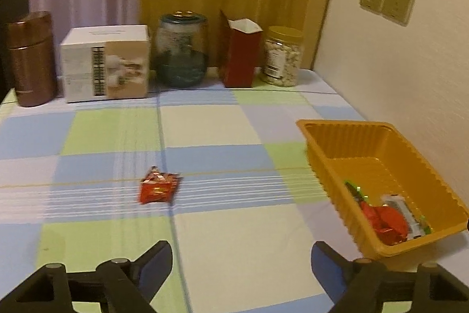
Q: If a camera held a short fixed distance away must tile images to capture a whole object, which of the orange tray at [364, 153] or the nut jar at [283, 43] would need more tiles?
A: the orange tray
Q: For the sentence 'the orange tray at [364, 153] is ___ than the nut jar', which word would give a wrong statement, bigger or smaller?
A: smaller
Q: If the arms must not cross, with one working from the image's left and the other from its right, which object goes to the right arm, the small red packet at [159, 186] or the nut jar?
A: the nut jar
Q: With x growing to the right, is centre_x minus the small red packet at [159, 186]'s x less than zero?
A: no
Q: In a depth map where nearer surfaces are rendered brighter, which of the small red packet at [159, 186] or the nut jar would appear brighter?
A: the small red packet
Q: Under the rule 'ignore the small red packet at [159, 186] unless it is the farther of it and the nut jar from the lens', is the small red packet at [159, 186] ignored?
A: yes
